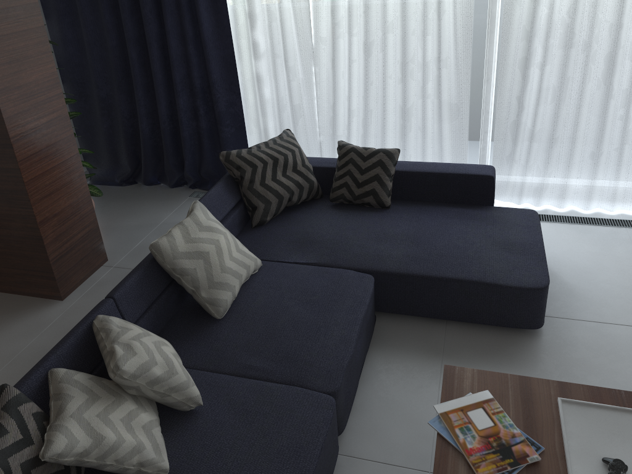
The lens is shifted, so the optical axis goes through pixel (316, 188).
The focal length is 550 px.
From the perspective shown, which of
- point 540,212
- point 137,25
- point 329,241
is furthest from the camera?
point 137,25

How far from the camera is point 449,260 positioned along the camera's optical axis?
2832 mm

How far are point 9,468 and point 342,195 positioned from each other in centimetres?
228

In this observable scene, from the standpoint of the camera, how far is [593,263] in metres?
3.27

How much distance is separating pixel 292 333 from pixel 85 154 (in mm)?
3289

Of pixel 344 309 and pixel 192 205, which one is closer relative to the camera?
pixel 344 309

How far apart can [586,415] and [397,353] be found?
98 cm

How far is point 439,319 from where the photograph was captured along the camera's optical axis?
2899mm

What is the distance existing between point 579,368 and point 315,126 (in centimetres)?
246

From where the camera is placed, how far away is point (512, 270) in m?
2.75

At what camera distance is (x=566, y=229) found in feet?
11.9

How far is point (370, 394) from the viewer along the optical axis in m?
2.46

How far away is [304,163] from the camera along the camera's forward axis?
348 centimetres

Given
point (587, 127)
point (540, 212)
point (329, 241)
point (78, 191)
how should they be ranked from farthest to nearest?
point (540, 212) > point (587, 127) > point (78, 191) > point (329, 241)

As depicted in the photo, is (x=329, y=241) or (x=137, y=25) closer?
(x=329, y=241)

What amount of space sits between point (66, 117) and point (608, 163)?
11.5ft

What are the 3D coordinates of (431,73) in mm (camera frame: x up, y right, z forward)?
(803, 807, 3820)

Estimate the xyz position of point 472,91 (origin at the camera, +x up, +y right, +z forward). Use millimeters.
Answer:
(691, 1111, 3871)

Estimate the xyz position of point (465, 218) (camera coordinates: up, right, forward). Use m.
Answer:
(-0.18, 0.88, 3.21)

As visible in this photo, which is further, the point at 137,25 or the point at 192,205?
the point at 137,25

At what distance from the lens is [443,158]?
4.00m

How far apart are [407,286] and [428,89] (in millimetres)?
1627

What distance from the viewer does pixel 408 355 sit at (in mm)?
2669
